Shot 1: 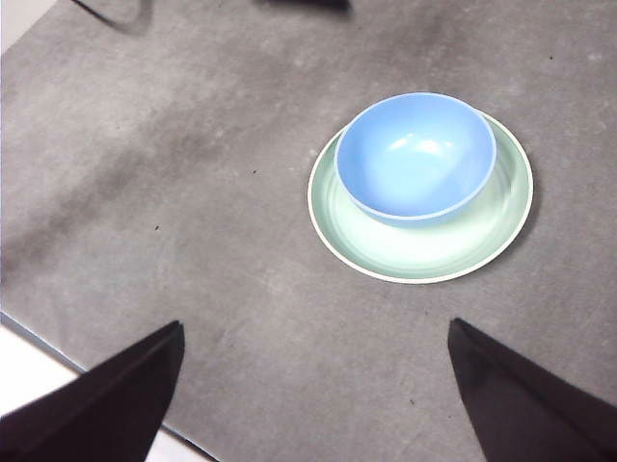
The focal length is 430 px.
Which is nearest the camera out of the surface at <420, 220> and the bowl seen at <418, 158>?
The surface at <420, 220>.

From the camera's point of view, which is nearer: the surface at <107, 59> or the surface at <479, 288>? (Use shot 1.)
The surface at <479, 288>.

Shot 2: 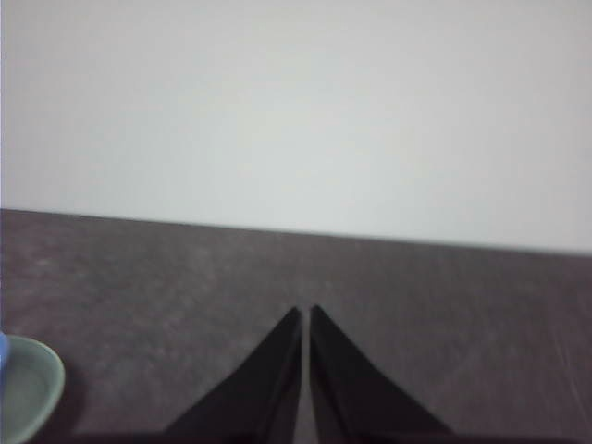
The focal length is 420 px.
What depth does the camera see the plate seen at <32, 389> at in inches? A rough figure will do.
15 in.

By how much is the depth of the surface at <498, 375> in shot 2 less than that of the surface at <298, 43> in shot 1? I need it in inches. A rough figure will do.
6 in.

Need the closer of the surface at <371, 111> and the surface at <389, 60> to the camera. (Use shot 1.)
The surface at <371, 111>.

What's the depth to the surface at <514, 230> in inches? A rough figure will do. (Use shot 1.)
14 in.

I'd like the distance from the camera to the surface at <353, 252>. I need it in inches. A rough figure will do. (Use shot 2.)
27 in.

